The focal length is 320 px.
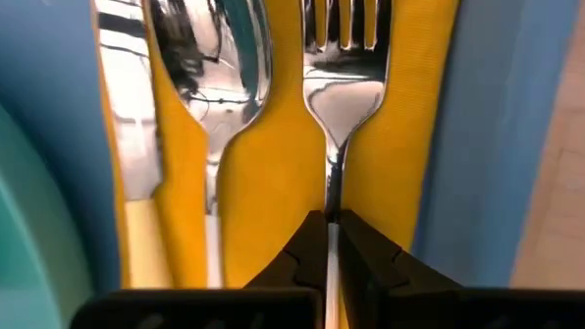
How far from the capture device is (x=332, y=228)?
98mm

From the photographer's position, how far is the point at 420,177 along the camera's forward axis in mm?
98

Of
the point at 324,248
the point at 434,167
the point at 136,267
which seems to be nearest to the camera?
the point at 324,248

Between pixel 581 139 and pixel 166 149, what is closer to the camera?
pixel 581 139

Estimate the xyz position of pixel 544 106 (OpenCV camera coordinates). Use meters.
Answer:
(0.066, -0.015, 0.082)

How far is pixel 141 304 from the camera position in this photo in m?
0.04

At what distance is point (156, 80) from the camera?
10.4cm

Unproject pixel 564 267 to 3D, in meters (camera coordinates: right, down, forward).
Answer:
(0.078, 0.030, 0.088)

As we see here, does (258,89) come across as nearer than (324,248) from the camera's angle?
No

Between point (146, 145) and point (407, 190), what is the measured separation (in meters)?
0.09

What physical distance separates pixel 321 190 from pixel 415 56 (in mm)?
49

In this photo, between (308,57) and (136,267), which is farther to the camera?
(136,267)

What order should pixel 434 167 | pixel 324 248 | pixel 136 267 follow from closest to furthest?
pixel 324 248
pixel 434 167
pixel 136 267

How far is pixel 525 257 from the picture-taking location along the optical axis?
0.09 meters

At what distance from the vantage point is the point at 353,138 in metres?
0.10

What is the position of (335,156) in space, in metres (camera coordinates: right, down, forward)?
(0.014, -0.002, 0.101)

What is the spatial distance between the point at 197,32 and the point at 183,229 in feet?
0.23

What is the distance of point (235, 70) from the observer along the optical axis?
9.7cm

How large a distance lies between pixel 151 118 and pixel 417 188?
0.09 m

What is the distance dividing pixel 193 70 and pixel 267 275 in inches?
2.67

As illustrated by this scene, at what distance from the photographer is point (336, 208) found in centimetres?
10.5

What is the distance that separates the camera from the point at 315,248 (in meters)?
0.07
